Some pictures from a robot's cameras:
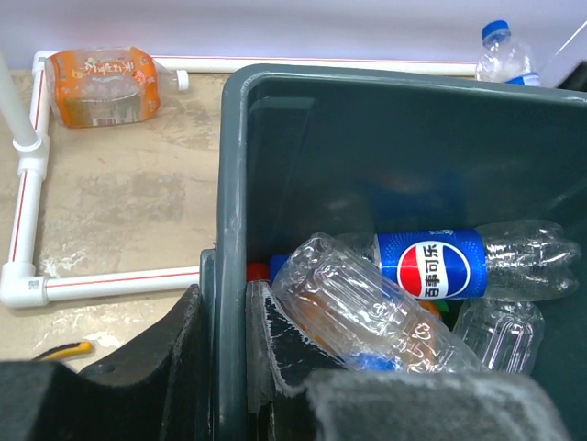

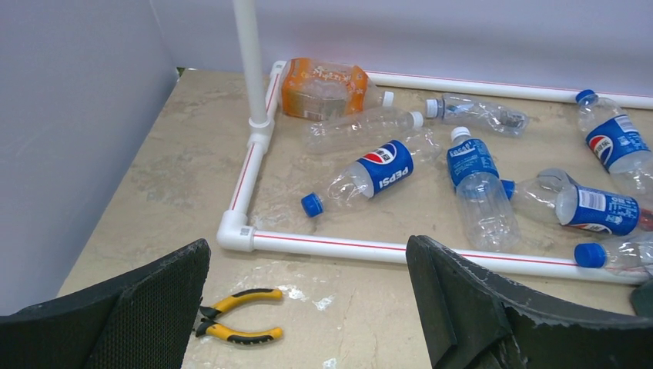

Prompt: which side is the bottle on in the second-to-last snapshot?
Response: right

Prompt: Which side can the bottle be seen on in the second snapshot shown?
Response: right

